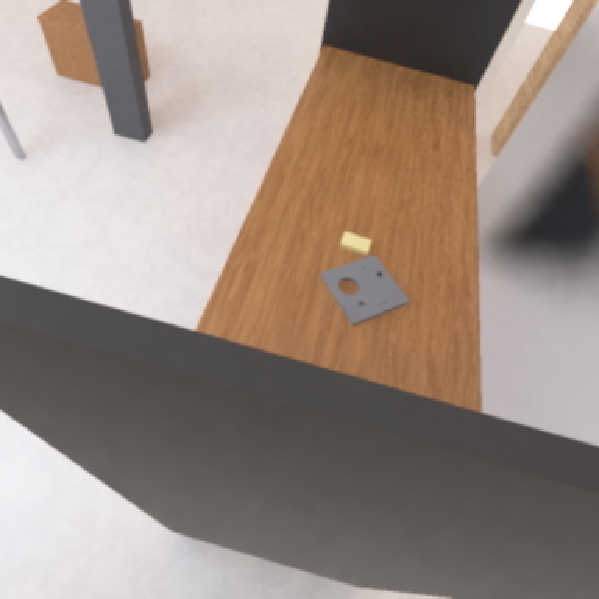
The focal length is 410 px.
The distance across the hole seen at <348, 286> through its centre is 49 millimetres.
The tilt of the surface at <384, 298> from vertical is 90°.
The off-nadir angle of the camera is 35°.
